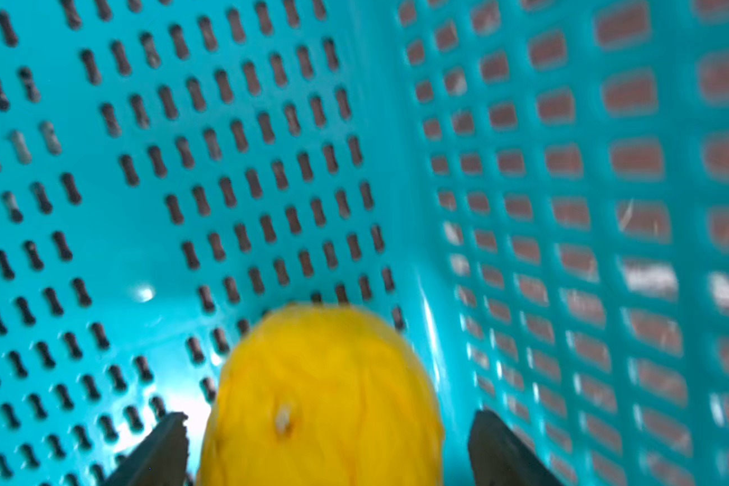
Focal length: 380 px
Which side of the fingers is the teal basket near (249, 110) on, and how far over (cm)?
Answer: Approximately 2.7 centimeters left.
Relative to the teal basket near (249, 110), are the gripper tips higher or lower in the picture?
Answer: In the picture, the gripper tips appear lower than the teal basket near (249, 110).
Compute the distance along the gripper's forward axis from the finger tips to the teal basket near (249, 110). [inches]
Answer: It's 2.4 inches.
